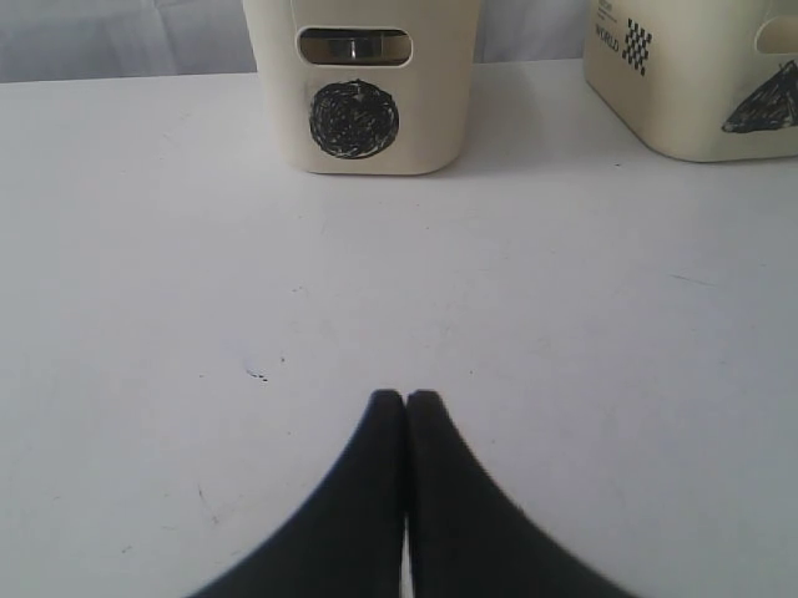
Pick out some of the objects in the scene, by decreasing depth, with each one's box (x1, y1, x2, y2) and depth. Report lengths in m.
- beige storage bin: [585, 0, 798, 162], 0.461 m
- beige storage bin: [244, 0, 479, 174], 0.442 m

